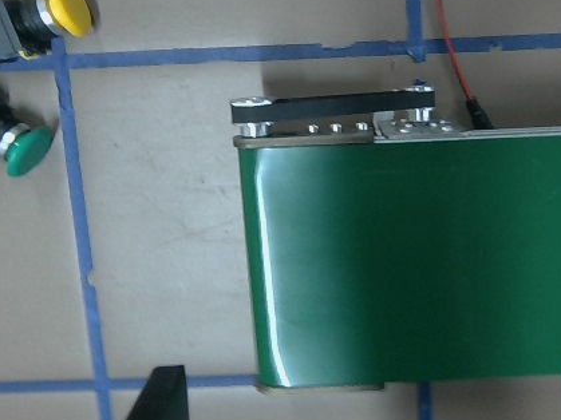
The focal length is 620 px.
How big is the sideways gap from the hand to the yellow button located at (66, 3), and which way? The lateral offset of the yellow button located at (66, 3) from the gripper fingertips is 17.5 centimetres left.
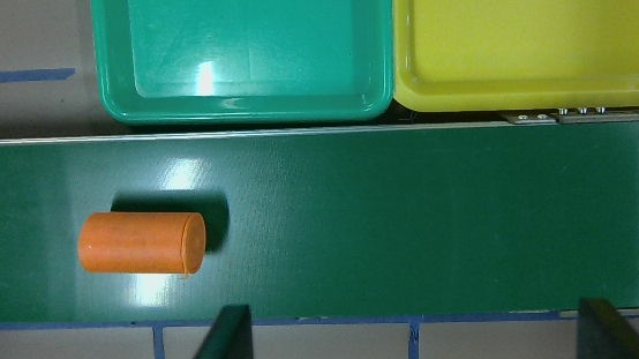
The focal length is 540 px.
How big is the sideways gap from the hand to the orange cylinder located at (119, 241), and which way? The lateral offset of the orange cylinder located at (119, 241) from the gripper fingertips is 20.2 centimetres left.
